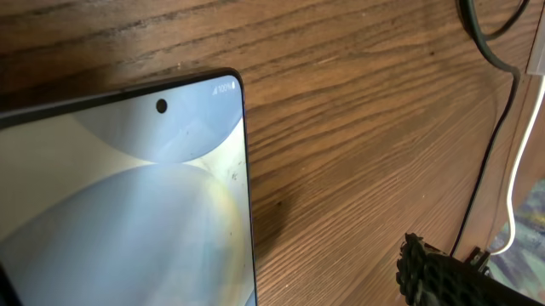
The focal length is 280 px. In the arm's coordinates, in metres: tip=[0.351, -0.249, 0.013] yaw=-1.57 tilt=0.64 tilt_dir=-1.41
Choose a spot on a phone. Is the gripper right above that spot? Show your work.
Phone: pixel (125, 212)
Where the gripper would land: (234, 216)
Gap right in the image ≈ -0.039 m
Gap up in the image ≈ 0.018 m
Image right, in the arm's axes = (cos(yaw), sin(yaw)) = (cos(-1.57), sin(-1.57)) = (0.001, -1.000)
Image up, in the arm's axes = (-sin(yaw), cos(yaw)) = (1.000, 0.001)
Move = gap right × image right + gap up × image up = -0.039 × (0.001, -1.000) + 0.018 × (1.000, 0.001) = (0.018, 0.039) m
New position = tip + move = (0.351, -0.249) + (0.018, 0.039) = (0.369, -0.210) m
Length of the move = √(0.018² + 0.039²) = 0.043 m
Lined up (within 0.02 m)? 0.043 ≥ 0.02, so no
